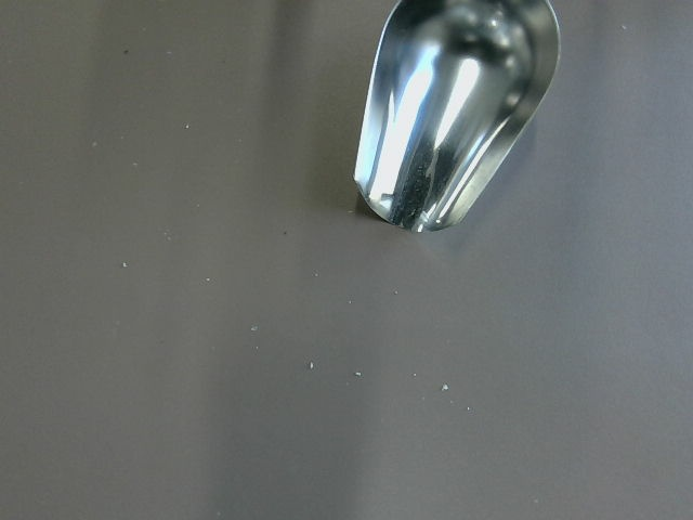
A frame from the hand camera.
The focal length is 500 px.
| the surface at [414, 293] depth estimate | 11.9 in |
| the surface at [305, 204] depth estimate | 12.3 in |
| the surface at [425, 480] depth estimate | 11.5 in |
| the surface at [537, 28] depth estimate | 10.7 in |
| the surface at [257, 219] depth estimate | 12.4 in |
| the surface at [406, 339] depth estimate | 11.8 in |
| viewer distance to the surface at [324, 121] | 12.5 in |
| the surface at [257, 219] distance from the surface at [324, 121] | 2.9 in |
